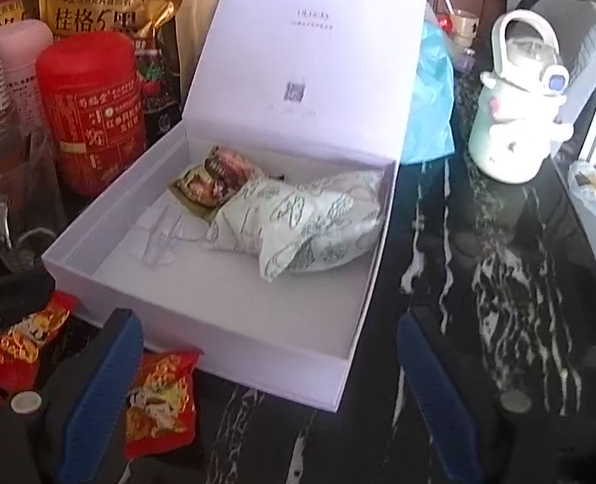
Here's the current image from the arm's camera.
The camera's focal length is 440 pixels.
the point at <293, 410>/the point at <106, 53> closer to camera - the point at <293, 410>
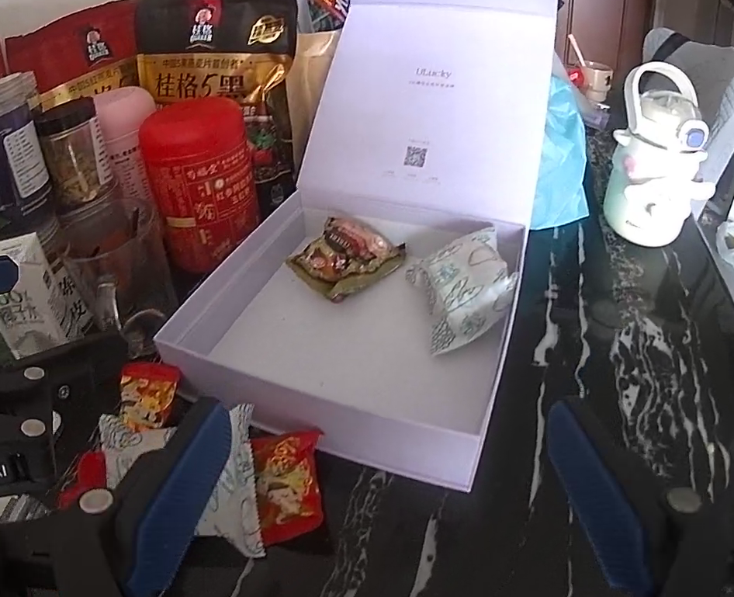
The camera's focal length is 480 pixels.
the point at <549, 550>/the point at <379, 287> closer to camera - the point at <549, 550>
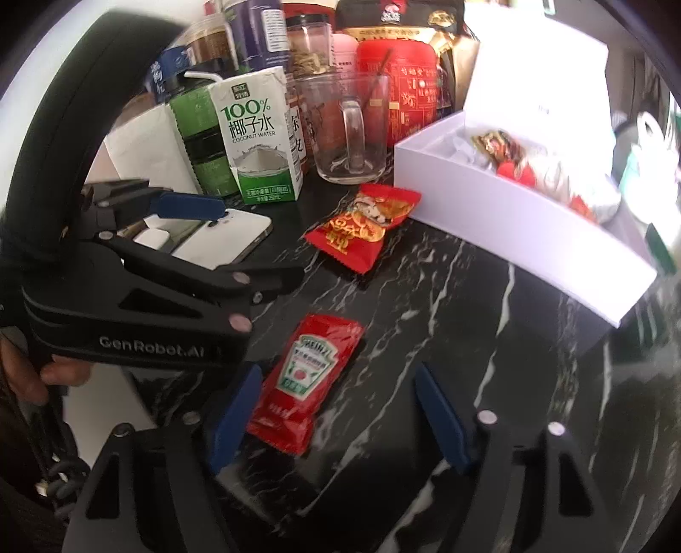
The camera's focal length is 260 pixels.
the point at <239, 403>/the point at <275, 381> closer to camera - the point at <239, 403>
